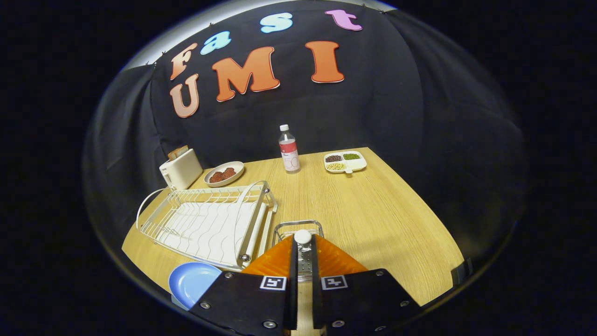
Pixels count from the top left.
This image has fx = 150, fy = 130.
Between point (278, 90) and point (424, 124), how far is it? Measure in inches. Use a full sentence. From point (424, 124) to point (278, 90) it is 29.9in.
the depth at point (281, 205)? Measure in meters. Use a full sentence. Measured from the camera, point (281, 205) is 0.390m away.
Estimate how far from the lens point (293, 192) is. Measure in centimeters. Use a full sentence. Point (293, 192) appears at a camera distance of 44.1cm.
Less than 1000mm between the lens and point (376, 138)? yes
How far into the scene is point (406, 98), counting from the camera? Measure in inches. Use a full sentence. From where the picture was taken, point (406, 98) is about 20.8in away.
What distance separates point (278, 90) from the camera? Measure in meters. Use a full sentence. Point (278, 90) appears at a camera distance of 0.581m.
